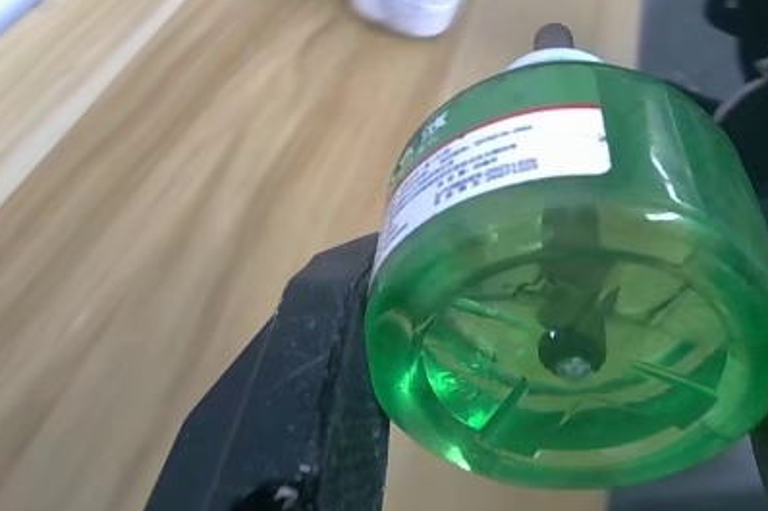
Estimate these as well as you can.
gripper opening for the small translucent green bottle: 4 cm.
